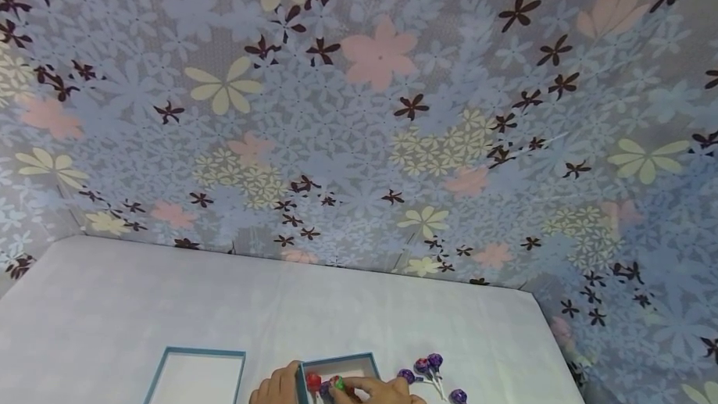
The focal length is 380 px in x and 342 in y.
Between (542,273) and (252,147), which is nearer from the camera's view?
(252,147)

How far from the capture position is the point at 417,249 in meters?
0.77

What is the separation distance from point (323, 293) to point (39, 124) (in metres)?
0.56

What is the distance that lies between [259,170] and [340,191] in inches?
5.46

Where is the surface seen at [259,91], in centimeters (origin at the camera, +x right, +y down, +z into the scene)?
(-12.8, -15.6, 48.6)

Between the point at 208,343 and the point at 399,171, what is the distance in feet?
1.44

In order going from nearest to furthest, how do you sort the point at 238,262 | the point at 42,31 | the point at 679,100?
the point at 42,31, the point at 679,100, the point at 238,262

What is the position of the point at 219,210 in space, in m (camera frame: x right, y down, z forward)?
(-0.252, 0.017, 0.672)

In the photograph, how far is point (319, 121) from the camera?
52.7 centimetres

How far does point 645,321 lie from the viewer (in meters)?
0.62

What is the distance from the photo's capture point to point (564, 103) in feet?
1.79

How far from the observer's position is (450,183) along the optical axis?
636mm

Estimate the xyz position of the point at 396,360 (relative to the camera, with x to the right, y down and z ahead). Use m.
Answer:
(0.067, 0.315, 0.663)

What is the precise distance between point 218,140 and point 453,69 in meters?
0.34

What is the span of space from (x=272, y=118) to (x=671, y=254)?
62.0cm

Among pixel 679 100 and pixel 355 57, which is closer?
pixel 355 57

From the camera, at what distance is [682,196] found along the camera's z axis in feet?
1.83

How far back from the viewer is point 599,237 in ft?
2.24

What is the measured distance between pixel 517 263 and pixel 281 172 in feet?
1.77

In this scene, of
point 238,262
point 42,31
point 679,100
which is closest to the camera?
point 42,31

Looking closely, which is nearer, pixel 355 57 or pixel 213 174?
pixel 355 57

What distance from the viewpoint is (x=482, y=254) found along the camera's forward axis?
2.577 feet

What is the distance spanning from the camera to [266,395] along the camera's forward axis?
0.52 meters
